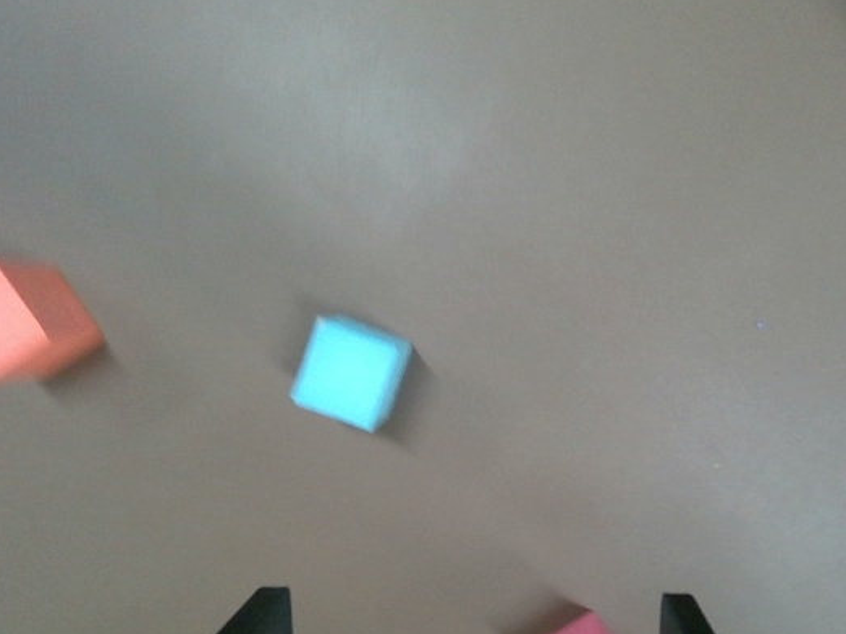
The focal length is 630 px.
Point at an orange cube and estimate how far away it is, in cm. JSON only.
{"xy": [34, 317], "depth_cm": 43.3}
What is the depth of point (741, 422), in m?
0.496
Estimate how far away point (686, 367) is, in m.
0.490
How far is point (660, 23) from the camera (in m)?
0.459
